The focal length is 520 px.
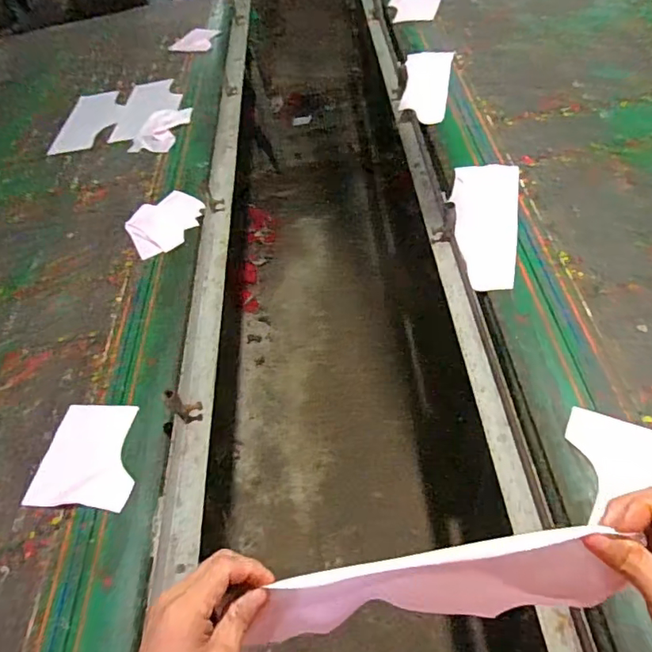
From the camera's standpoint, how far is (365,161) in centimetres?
273.1

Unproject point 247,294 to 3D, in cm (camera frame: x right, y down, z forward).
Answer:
(-33.3, -13.5, 221.2)

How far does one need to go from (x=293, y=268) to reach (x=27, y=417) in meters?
1.616

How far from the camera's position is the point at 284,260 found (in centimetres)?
236.7

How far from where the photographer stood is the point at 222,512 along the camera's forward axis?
62.03 inches

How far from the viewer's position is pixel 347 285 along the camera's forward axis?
2.235 meters

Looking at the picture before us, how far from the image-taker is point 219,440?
1.754 meters

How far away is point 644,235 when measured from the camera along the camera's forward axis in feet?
2.605

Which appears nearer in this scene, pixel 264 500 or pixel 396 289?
pixel 264 500

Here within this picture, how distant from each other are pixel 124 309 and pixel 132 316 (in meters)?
0.027

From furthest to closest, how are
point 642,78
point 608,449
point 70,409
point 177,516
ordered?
1. point 642,78
2. point 70,409
3. point 177,516
4. point 608,449

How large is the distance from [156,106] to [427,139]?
827 millimetres

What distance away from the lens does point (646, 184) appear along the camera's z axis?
0.870 m

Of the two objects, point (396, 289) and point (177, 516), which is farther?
point (396, 289)

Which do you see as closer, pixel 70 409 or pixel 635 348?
pixel 635 348

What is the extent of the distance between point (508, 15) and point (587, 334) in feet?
3.664

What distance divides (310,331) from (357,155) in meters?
1.208

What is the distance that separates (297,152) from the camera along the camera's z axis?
2798 mm

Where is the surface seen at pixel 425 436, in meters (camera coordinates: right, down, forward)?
(0.314, 0.348, 1.614)

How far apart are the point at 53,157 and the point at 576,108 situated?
1.307m

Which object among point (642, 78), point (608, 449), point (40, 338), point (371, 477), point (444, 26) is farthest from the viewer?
point (371, 477)

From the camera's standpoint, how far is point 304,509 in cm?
156.3

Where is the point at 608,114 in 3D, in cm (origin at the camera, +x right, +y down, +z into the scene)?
(55.7, -41.7, 100.0)
